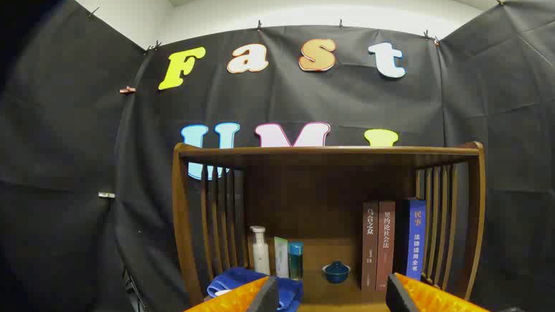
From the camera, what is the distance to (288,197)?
0.700 metres

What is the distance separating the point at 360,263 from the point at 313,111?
817 millimetres

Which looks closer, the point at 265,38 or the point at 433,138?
the point at 433,138

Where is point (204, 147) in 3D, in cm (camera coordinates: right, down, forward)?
(-37.1, -5.8, 115.3)

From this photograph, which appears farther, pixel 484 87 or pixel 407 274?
pixel 484 87

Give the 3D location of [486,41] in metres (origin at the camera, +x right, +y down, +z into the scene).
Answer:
(1.009, -0.768, 0.715)

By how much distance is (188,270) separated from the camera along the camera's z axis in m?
0.374

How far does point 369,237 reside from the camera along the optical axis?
0.474 m

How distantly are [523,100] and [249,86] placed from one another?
1315 mm

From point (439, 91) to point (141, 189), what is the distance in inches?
69.48

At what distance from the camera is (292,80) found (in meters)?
1.184

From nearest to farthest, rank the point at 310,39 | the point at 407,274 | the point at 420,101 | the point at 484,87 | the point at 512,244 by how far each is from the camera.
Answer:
the point at 407,274 → the point at 512,244 → the point at 484,87 → the point at 420,101 → the point at 310,39

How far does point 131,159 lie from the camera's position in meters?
1.154

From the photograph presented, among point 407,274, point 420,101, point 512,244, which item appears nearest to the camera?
point 407,274

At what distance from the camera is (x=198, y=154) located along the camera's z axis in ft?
1.357

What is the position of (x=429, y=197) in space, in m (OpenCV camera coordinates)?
(0.377, 0.114, 0.492)

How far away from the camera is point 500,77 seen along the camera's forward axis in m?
0.656

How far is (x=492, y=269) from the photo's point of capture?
52.6cm

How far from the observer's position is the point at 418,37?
1.166 meters

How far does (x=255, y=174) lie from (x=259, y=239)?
0.237 metres

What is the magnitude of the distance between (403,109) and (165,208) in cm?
136.3

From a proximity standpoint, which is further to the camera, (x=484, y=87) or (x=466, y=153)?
(x=484, y=87)

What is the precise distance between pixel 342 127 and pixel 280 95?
0.372m
